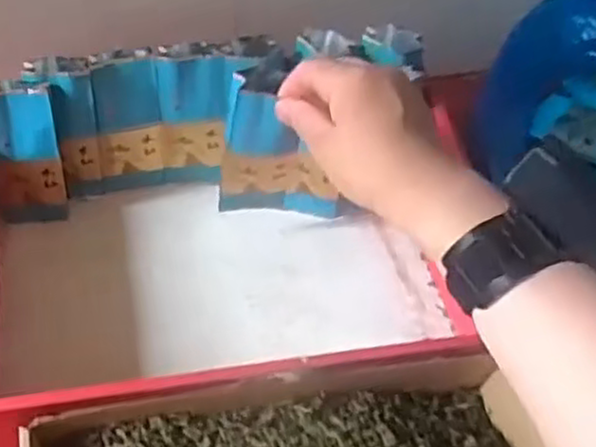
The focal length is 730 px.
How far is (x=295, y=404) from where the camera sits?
1.623ft

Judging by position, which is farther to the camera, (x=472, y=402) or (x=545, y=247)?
(x=472, y=402)

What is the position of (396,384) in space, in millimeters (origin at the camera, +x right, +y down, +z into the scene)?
(64, 108, 498)

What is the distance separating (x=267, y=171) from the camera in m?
0.569

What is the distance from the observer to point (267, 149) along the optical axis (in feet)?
1.749

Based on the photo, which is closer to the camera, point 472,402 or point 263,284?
point 472,402

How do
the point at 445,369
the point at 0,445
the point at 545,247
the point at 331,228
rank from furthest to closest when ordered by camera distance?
the point at 331,228
the point at 445,369
the point at 0,445
the point at 545,247

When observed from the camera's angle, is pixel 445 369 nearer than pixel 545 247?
No

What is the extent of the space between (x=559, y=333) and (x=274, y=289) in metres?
0.267

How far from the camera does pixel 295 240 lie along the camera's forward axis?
0.626 m

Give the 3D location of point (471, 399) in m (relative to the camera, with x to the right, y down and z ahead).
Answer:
(0.121, 0.126, 0.542)

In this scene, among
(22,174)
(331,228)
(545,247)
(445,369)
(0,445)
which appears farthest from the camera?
(331,228)

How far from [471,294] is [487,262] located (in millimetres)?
21

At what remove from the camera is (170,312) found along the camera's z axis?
0.583 metres

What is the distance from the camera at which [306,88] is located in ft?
1.554

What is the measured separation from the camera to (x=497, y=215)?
40.1cm

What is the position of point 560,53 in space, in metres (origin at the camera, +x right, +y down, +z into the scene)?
(0.219, -0.144, 0.671)

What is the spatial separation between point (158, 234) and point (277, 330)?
13.0 cm

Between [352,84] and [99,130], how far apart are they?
0.248 metres

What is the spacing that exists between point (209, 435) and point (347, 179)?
188 millimetres

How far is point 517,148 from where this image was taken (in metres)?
0.640

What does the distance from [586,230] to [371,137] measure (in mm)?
125

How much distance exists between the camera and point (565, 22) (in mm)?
653
